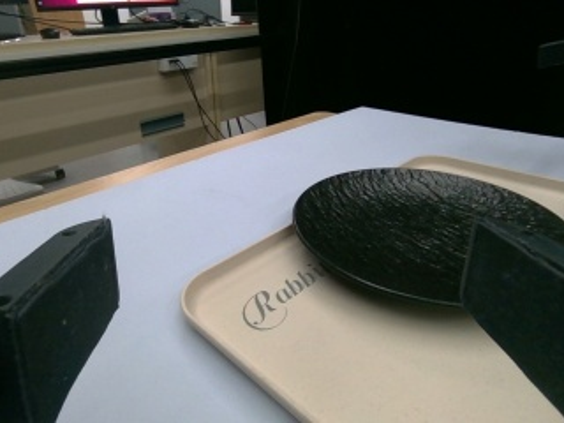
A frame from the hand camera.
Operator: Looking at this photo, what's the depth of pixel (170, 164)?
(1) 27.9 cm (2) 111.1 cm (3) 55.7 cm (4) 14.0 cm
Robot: (3)
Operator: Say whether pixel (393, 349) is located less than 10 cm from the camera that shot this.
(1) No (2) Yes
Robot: (1)
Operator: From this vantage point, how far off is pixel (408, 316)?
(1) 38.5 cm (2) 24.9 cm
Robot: (2)
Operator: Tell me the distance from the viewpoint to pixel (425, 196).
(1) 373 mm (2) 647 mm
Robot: (1)
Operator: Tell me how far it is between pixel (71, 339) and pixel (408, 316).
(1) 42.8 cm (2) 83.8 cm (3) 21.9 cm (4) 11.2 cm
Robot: (3)
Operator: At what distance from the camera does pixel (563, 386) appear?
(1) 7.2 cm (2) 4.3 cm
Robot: (1)
